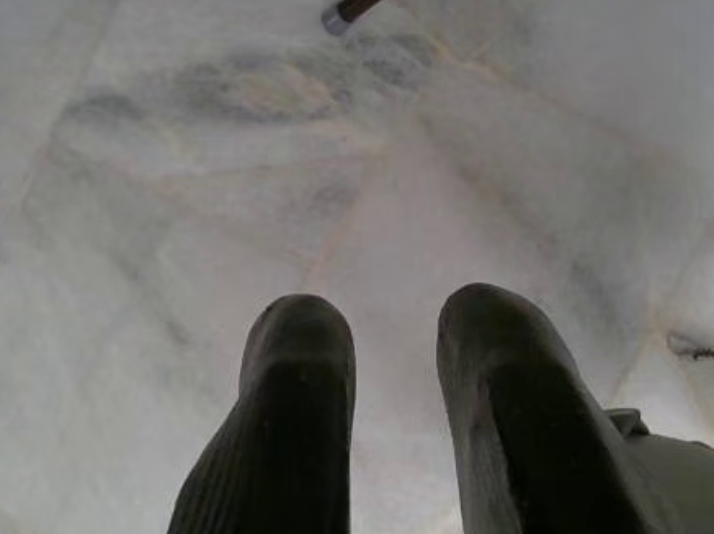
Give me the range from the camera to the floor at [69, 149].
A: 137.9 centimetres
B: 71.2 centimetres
B: 71.2 centimetres
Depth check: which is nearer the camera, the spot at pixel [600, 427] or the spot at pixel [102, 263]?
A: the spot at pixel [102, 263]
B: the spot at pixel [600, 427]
B: the spot at pixel [600, 427]
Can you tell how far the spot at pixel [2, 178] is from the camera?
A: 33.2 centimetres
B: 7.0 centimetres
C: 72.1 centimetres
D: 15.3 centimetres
C: 72.1 centimetres
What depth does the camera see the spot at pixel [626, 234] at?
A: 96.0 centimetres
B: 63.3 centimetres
B: 63.3 centimetres
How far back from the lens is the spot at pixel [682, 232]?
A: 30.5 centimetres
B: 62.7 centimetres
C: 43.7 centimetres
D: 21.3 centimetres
B: 62.7 centimetres
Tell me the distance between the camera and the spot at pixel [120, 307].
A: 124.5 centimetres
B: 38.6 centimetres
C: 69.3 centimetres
C: 69.3 centimetres
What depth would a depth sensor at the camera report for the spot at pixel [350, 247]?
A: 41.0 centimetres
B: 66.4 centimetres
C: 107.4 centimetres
B: 66.4 centimetres
